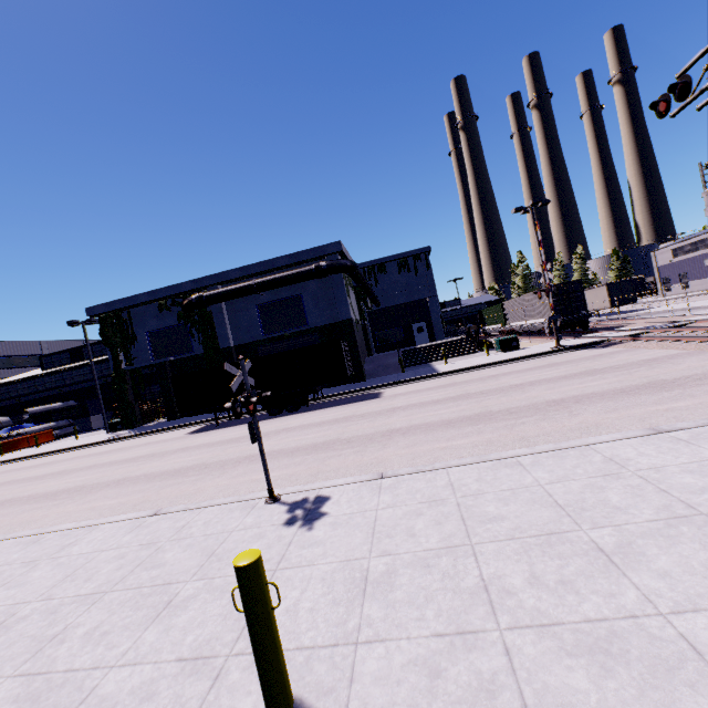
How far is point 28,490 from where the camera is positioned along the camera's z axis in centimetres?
1465

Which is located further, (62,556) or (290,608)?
(62,556)

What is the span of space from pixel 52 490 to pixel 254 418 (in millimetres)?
12415

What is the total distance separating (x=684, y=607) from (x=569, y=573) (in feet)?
2.72

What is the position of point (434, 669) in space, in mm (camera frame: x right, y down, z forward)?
(626, 2464, 2762)

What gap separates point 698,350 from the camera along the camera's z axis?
13.5 metres

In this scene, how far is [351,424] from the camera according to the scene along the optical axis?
13.8 meters

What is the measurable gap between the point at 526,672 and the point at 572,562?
139 cm

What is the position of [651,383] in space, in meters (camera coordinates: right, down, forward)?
(8.73, 0.86, 10.41)

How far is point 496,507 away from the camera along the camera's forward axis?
4.94m

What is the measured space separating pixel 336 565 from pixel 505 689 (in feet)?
7.51

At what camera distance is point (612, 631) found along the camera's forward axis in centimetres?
276

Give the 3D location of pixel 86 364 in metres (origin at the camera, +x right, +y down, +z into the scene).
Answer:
(-30.97, 1.22, 41.03)

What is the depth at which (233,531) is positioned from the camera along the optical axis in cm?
598

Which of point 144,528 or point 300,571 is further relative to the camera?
point 144,528

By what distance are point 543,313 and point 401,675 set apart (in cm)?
3061

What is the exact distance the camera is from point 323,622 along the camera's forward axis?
138 inches

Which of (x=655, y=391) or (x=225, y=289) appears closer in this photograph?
(x=655, y=391)

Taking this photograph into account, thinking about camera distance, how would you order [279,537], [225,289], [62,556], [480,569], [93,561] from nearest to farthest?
1. [480,569]
2. [279,537]
3. [93,561]
4. [62,556]
5. [225,289]

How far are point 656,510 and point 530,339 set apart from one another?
28635 millimetres

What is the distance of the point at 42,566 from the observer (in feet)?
20.5

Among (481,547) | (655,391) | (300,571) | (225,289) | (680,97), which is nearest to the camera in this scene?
(481,547)

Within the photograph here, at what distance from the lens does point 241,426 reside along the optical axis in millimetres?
19516
